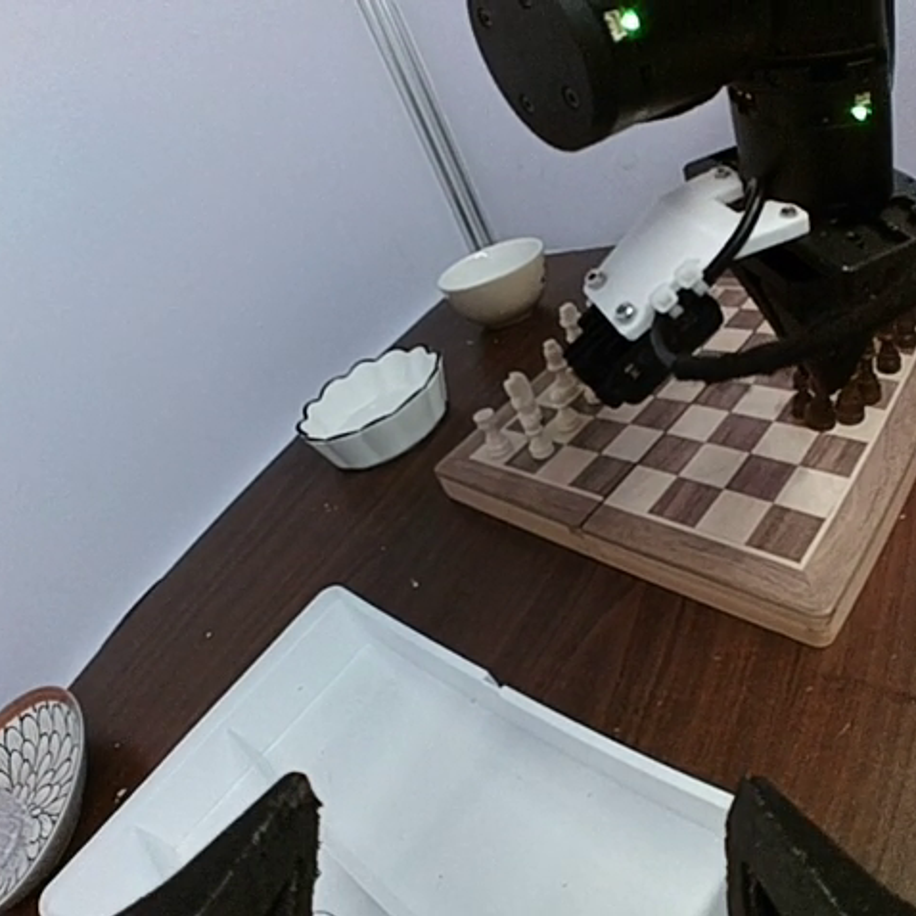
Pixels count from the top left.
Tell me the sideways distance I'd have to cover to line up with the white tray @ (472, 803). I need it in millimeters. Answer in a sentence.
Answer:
I need to move sideways to line up with the white tray @ (472, 803), and the move is 23 millimeters left.
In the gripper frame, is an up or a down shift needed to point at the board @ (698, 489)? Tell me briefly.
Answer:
It's down in the gripper's frame.
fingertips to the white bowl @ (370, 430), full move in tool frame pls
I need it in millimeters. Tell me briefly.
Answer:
Go 121 millimeters left, 82 millimeters down and 403 millimeters forward.
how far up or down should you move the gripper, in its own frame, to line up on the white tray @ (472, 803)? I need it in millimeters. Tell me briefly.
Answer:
You'd move 154 millimeters down.
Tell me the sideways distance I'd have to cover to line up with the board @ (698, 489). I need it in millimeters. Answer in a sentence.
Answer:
I need to move sideways to line up with the board @ (698, 489), and the move is 92 millimeters right.
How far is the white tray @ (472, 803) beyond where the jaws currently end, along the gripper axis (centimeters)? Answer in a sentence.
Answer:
Along where the gripper points, the separation between its tips and the white tray @ (472, 803) is 11.7 centimeters.
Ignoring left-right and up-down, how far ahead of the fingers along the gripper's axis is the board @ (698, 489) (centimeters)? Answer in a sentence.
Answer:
Measured along the approach axis, the fingertips are short of the board @ (698, 489) by 24.1 centimeters.
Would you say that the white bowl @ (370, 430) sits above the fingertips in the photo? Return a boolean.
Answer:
True.
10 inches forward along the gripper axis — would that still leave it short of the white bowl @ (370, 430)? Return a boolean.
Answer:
True
